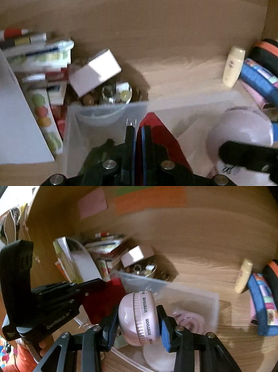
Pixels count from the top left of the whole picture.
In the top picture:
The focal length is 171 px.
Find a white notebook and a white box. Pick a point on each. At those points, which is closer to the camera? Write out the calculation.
White notebook: at (1, 119), depth: about 15.2 cm
White box: at (95, 72), depth: about 22.8 cm
Compare the depths: 15.2 < 22.8
Closer to the camera: white notebook
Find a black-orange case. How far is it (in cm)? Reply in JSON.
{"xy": [277, 59], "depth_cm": 30.3}
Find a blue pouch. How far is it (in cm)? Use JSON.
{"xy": [267, 86], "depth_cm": 29.9}
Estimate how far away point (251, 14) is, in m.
0.344
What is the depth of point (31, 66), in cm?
15.7
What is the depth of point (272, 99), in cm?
28.5
